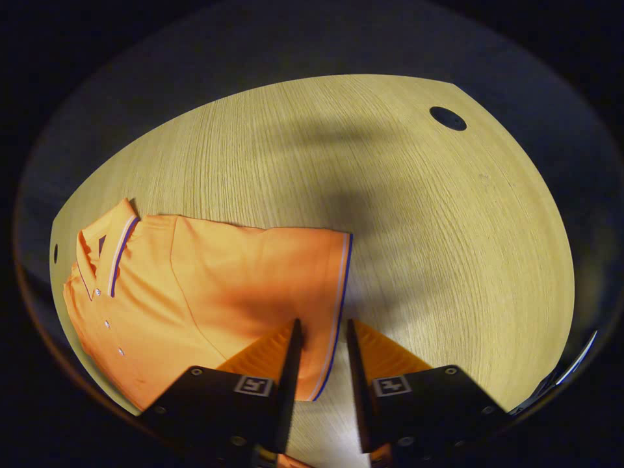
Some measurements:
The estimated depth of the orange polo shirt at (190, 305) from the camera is fifteen centimetres.
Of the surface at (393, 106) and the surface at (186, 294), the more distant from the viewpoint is the surface at (393, 106).
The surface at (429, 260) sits fifteen centimetres from the camera.
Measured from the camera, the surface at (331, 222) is seventeen centimetres away.
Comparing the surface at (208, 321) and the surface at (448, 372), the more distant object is the surface at (208, 321).
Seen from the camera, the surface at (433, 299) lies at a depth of fourteen centimetres.
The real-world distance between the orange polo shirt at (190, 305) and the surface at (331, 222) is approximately fifteen centimetres.
